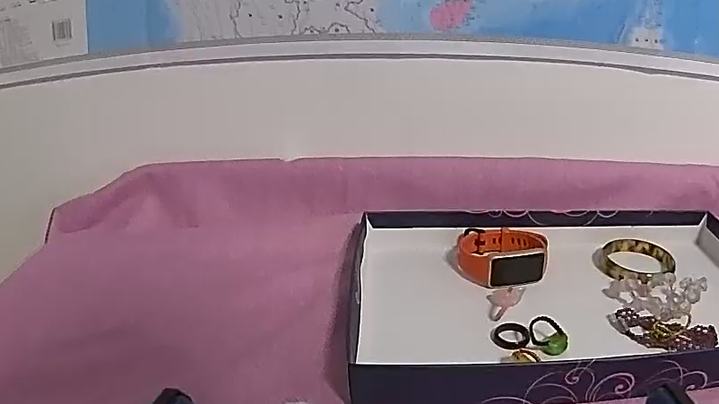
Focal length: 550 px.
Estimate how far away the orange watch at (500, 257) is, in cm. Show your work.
Actual size ≈ 6.3 cm
Opposite edges: (457, 257), (547, 257)
Size in pixels = 547 − 457 = 90 px
Depth = focal length × actual size / size in pixels = 550 × 6.3 / 90 = 38.5 cm
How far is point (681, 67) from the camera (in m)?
0.482
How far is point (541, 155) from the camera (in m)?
0.519
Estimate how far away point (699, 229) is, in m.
0.443
